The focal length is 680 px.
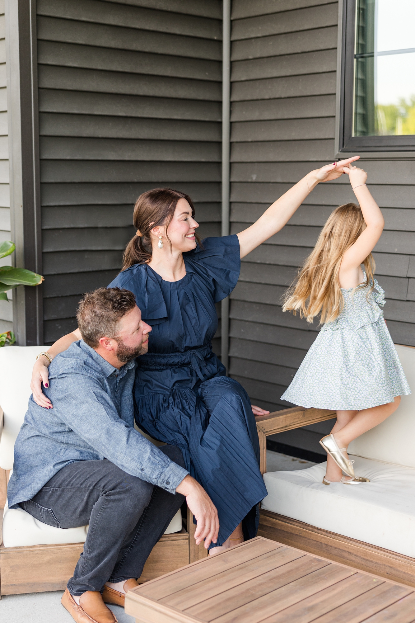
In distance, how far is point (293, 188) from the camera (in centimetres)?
280

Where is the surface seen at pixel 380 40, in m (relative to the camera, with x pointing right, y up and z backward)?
(0.82, 1.29, -3.26)

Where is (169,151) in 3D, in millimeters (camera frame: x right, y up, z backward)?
(-216, 916, -3908)

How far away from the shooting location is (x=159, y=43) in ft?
12.3

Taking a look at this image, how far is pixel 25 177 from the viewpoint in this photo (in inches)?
132

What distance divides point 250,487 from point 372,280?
36.5 inches

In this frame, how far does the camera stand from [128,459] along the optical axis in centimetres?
216

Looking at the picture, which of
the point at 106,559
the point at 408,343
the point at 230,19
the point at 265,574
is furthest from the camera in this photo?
the point at 230,19

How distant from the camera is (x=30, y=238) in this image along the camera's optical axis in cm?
340

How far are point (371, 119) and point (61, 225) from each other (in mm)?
1637

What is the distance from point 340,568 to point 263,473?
2.55 ft

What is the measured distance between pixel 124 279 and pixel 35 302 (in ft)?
2.92

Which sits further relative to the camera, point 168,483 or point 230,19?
point 230,19

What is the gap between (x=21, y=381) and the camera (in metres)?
2.68

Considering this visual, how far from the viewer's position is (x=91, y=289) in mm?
3663

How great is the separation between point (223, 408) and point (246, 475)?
252mm

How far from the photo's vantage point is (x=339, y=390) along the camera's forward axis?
2.58 metres

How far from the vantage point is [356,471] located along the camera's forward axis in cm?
270

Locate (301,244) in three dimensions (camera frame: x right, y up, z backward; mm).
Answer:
(512, 366, -3721)

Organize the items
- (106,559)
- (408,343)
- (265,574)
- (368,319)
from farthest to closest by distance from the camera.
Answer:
(408,343)
(368,319)
(106,559)
(265,574)

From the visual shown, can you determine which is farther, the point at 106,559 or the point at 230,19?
the point at 230,19

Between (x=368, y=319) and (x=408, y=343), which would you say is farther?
(x=408, y=343)

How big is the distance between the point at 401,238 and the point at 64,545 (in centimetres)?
205
